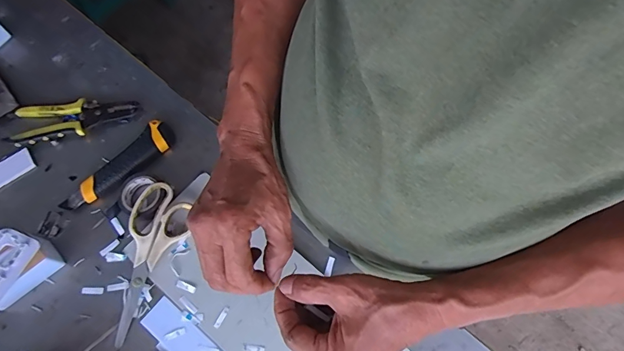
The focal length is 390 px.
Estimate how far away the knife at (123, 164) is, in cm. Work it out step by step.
Edges: (70, 209), (167, 124)
Real size parallel to the image plane ≈ 16.9 cm
Apparent size = √((167 − 70)² + (209 − 124)²) = 129 px
Depth = focal length × real size ÷ apparent size = 390 × 16.9 ÷ 129 = 51.1 cm
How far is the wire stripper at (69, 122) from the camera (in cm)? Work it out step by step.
Edges: (0, 126), (140, 106)
Real size parallel to the image plane ≈ 19.3 cm
Apparent size = √((140 − 0)² + (126 − 106)²) = 141 px
Depth = focal length × real size ÷ apparent size = 390 × 19.3 ÷ 141 = 53.4 cm
